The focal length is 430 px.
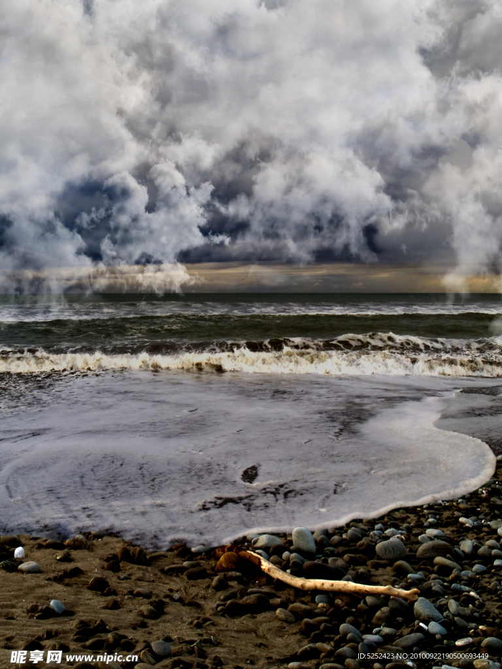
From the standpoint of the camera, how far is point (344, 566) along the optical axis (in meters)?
3.14

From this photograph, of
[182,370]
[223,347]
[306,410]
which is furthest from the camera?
[223,347]

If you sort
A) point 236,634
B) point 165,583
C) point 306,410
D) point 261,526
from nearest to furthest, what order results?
point 236,634 → point 165,583 → point 261,526 → point 306,410

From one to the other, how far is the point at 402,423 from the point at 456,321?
1020 inches

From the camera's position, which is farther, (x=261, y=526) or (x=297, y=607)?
(x=261, y=526)

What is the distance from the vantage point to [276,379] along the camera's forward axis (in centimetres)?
1136

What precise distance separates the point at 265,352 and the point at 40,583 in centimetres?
1356

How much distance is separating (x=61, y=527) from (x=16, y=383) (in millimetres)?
8422

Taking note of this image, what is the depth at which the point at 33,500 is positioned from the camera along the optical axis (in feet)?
14.3

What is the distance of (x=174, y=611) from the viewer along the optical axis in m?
2.68

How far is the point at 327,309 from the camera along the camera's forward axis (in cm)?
4181

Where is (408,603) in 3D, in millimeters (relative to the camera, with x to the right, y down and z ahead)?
(974, 1666, 2684)

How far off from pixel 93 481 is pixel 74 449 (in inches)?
47.6

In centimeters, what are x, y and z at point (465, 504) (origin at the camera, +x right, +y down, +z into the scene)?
(208, 164, 419)

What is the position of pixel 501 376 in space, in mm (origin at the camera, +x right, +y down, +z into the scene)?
(6832, 1152, 11836)

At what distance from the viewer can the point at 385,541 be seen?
3398 millimetres

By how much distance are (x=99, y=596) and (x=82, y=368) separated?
11.3 metres

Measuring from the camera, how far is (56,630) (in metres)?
2.32

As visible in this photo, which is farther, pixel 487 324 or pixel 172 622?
pixel 487 324

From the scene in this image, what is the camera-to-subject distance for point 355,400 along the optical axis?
8.80 m

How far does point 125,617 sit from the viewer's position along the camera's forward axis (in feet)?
8.38

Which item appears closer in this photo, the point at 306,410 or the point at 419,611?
the point at 419,611

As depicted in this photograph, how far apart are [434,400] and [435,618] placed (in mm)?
6775
